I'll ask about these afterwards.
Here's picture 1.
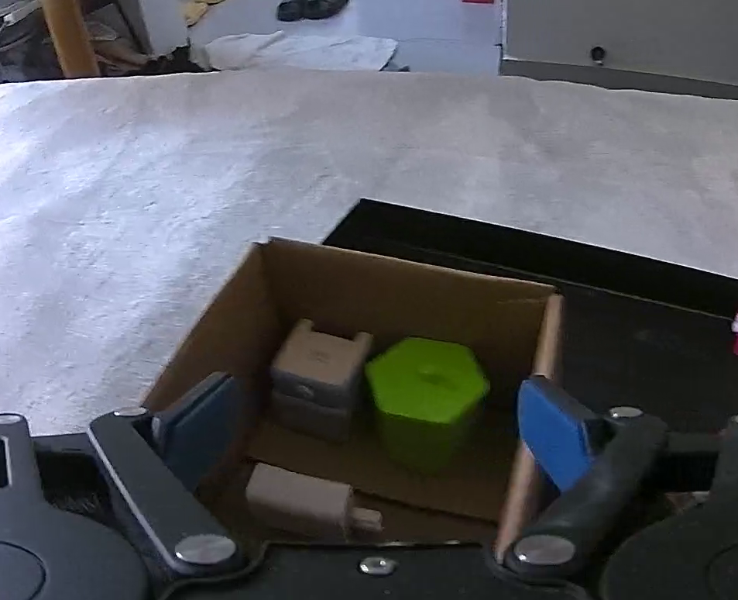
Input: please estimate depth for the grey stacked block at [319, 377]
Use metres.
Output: 0.270
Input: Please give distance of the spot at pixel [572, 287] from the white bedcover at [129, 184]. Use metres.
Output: 0.400
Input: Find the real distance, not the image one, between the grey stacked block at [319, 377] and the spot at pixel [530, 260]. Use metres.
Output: 0.179
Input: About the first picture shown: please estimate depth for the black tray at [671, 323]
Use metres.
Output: 0.334
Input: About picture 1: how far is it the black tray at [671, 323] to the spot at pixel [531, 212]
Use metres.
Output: 0.144
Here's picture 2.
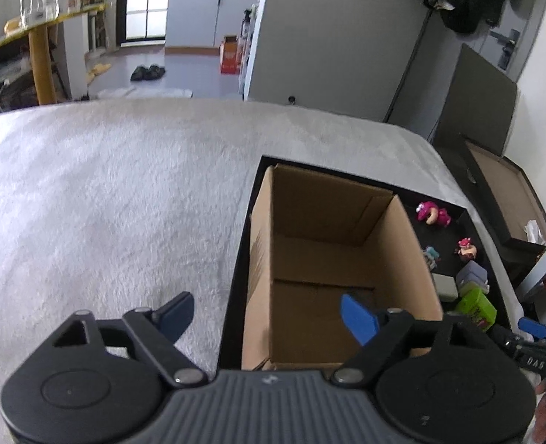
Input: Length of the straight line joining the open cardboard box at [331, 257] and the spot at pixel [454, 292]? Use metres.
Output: 0.183
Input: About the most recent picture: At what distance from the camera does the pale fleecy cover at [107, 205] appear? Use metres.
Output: 0.316
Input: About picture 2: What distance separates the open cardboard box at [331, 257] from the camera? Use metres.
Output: 0.310
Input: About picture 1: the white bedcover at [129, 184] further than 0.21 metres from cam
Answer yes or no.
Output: yes
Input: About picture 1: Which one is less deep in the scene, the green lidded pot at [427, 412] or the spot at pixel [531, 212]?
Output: green lidded pot at [427, 412]
